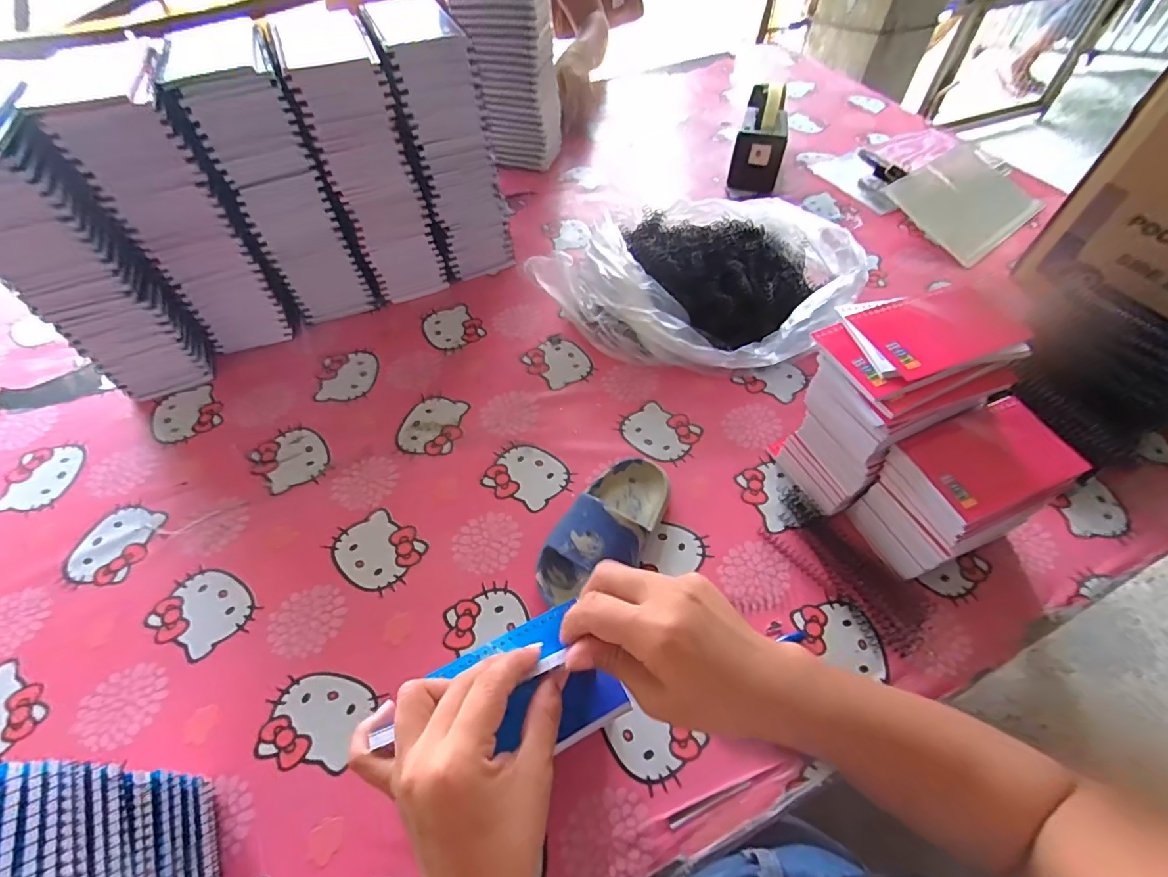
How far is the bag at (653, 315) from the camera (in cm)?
66.5
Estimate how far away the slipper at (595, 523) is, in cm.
49.1
